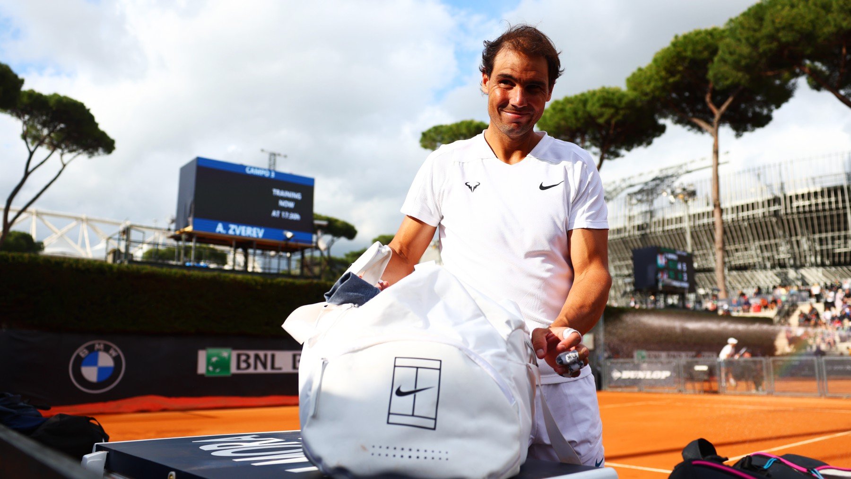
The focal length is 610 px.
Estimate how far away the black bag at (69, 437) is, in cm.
238.5
